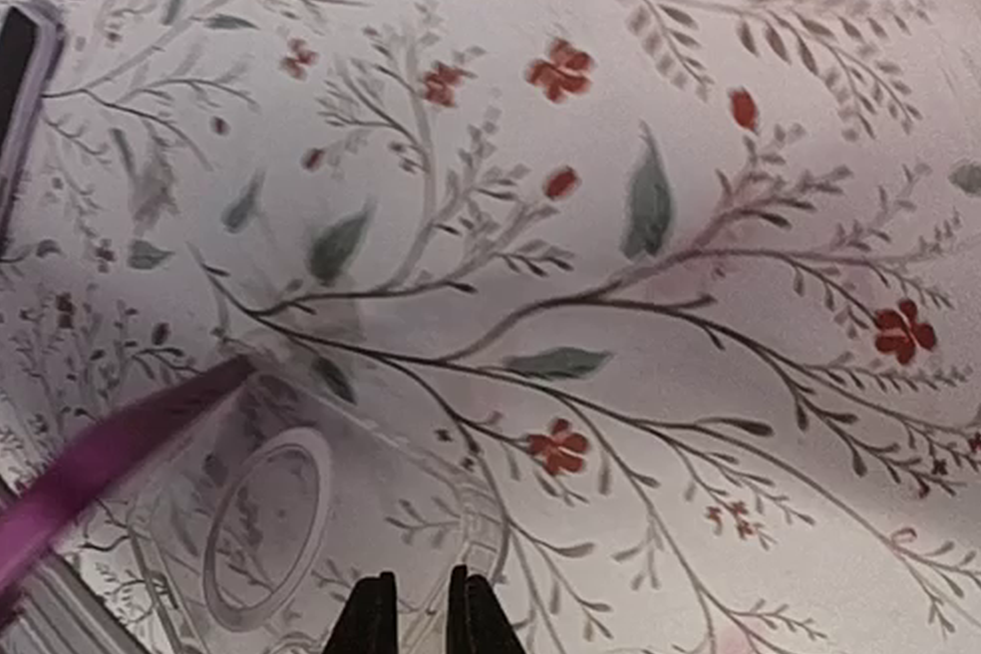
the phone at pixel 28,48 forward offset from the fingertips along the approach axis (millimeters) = 271
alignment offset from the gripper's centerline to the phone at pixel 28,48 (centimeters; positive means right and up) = [-20.5, 5.4]
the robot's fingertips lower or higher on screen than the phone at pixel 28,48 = lower
